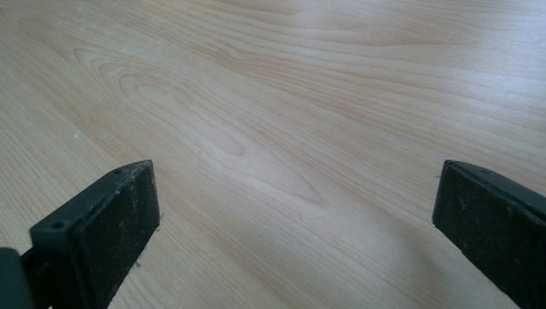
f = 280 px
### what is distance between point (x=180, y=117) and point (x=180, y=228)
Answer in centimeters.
7

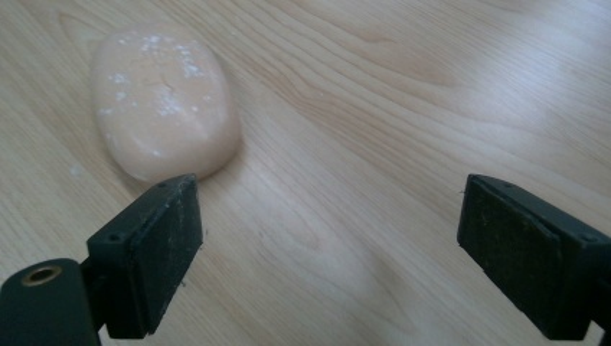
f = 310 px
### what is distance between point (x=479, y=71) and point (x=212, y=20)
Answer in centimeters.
17

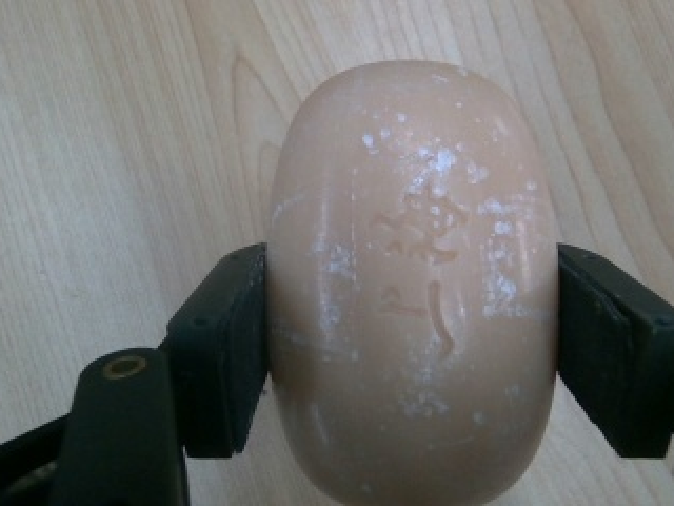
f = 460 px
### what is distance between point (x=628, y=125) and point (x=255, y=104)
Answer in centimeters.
12

